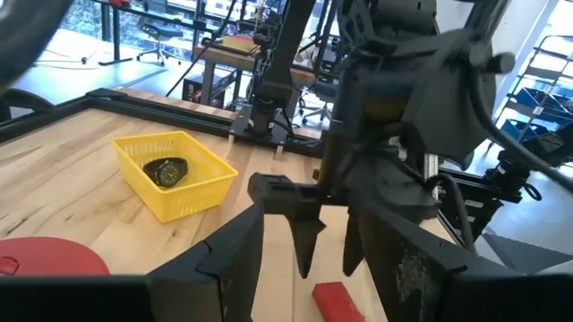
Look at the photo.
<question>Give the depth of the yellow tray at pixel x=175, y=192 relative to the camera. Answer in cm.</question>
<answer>It's 33.5 centimeters away.</answer>
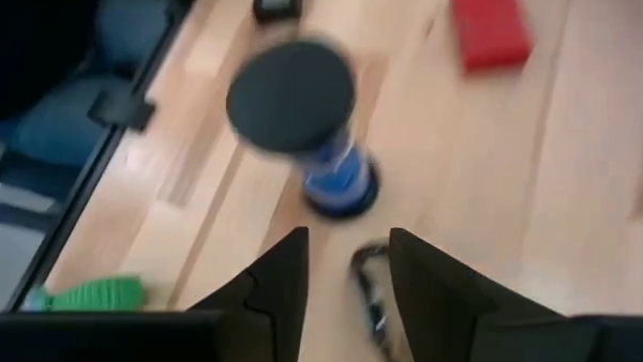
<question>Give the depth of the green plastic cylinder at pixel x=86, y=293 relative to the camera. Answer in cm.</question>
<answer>It's 18.7 centimeters away.</answer>
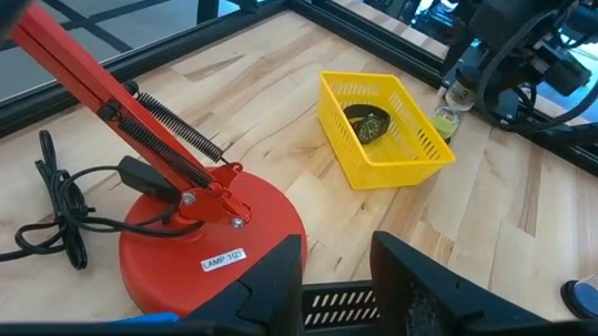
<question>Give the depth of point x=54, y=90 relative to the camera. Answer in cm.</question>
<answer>It's 35.8 centimeters away.</answer>
